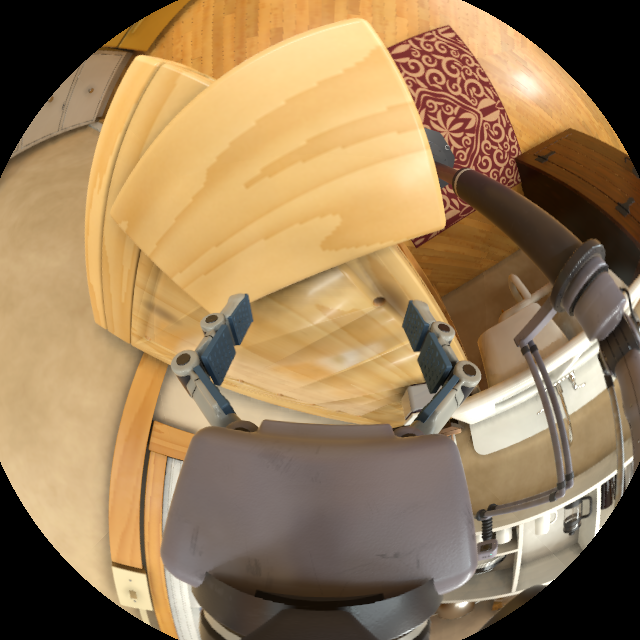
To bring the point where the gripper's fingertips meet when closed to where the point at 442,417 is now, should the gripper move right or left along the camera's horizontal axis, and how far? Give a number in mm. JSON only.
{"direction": "right", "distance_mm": 43}

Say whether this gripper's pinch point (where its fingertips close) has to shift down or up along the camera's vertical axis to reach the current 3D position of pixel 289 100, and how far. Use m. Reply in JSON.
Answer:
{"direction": "up", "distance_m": 0.121}

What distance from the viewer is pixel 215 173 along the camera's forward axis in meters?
0.11

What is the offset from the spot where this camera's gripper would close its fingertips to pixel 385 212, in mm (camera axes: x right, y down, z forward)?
(42, -71, -5)

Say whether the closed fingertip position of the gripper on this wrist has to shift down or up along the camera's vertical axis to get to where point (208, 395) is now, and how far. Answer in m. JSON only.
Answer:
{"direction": "down", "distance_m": 0.036}

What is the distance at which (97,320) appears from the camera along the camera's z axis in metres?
0.26

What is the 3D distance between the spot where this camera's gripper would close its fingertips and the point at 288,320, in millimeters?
126

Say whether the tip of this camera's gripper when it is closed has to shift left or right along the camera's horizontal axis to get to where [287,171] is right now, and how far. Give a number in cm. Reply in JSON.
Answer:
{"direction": "left", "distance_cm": 2.7}

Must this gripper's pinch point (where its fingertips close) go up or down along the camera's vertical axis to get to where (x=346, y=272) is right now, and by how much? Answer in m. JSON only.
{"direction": "up", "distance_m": 0.039}

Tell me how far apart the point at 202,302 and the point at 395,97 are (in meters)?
0.25

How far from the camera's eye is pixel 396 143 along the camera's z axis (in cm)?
9.4

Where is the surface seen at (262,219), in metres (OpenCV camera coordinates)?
(-0.042, -0.074, 0.140)

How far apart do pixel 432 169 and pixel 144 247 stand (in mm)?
251

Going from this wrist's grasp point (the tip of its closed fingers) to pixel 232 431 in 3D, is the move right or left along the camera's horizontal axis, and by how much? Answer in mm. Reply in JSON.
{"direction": "left", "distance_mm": 29}

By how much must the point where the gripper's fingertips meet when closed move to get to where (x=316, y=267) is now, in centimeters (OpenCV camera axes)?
(-0.9, -3.7, 3.6)

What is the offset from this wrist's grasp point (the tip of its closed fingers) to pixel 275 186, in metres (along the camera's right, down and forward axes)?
(-0.036, -0.083, -0.019)

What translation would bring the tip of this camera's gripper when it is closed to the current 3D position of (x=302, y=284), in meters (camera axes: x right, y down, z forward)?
(-0.024, -0.029, 0.074)

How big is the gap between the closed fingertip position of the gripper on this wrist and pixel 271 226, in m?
0.08

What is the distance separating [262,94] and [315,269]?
14.3 cm

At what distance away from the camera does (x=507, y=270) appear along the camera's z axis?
1060 millimetres
